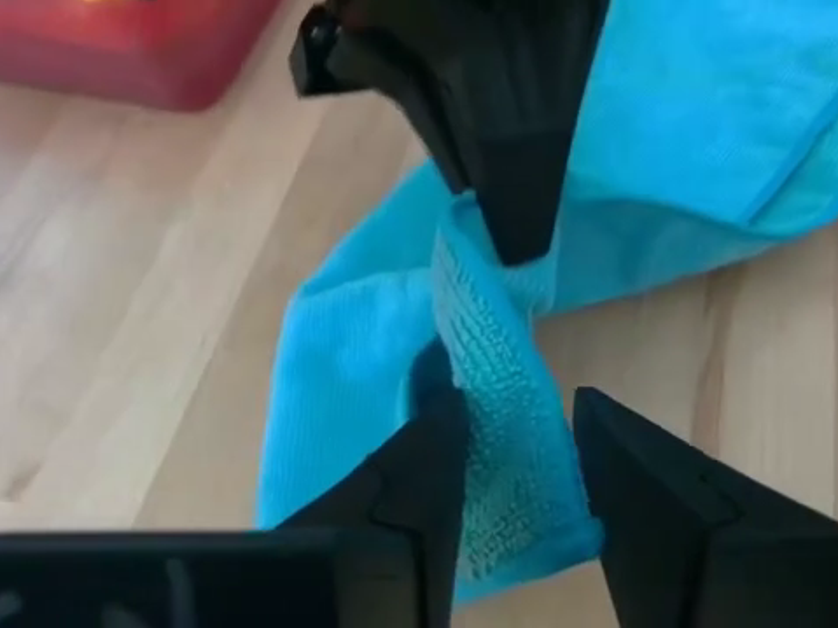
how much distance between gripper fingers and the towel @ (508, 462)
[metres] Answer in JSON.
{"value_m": 0.009}

